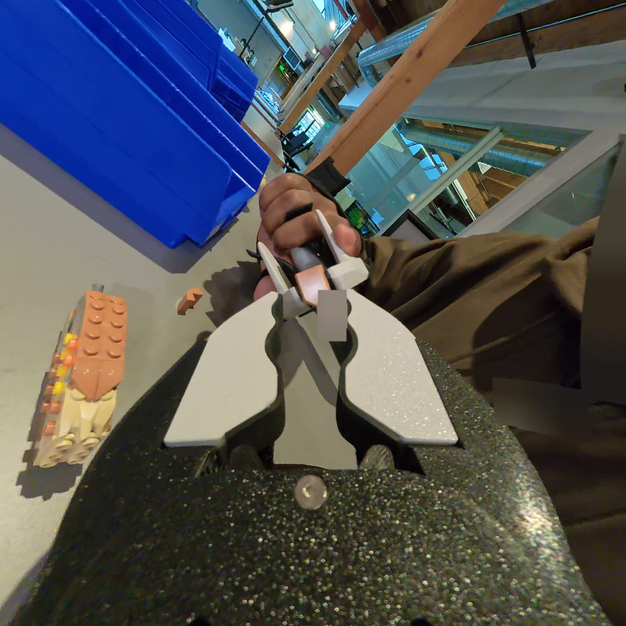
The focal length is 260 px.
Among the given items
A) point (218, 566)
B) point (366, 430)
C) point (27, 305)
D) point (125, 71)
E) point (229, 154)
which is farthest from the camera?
point (229, 154)

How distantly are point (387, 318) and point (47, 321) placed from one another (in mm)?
177

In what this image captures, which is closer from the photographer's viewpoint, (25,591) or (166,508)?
(166,508)

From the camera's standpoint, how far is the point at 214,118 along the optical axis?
35.4cm

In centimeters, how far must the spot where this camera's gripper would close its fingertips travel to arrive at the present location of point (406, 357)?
7.1

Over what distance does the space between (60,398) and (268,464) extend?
0.129 m

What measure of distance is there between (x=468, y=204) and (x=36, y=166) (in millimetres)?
5771

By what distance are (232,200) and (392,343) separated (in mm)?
288

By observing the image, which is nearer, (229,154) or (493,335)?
(493,335)

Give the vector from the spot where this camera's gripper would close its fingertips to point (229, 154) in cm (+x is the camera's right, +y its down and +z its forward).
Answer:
(-11.8, -21.6, 22.8)

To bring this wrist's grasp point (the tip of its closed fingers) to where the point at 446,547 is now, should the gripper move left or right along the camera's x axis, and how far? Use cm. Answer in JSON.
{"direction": "right", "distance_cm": 2.3}

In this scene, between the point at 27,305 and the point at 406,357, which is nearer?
the point at 406,357

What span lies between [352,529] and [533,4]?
3.104 metres

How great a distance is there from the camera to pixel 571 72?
7.239 ft

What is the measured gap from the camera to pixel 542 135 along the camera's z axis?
2171 mm

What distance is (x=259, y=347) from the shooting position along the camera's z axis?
0.090 m

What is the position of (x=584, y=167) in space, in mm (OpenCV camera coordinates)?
(1771, -948, 1713)

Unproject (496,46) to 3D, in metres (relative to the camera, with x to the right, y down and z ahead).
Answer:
(2.113, -3.071, 3.026)

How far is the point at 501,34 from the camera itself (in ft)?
9.610

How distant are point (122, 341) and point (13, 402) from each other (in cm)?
5.1

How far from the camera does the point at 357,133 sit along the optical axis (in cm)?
150.8

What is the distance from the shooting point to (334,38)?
4906mm

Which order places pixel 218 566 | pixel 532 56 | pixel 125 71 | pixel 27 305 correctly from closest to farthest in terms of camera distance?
pixel 218 566 → pixel 27 305 → pixel 125 71 → pixel 532 56

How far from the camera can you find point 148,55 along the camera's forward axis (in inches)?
12.65

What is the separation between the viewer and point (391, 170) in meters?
4.380

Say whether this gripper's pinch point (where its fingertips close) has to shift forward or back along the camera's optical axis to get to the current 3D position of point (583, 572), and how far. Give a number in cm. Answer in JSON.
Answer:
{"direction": "forward", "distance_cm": 3.7}

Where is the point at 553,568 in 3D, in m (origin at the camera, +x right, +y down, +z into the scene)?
(0.040, 0.043, 0.044)
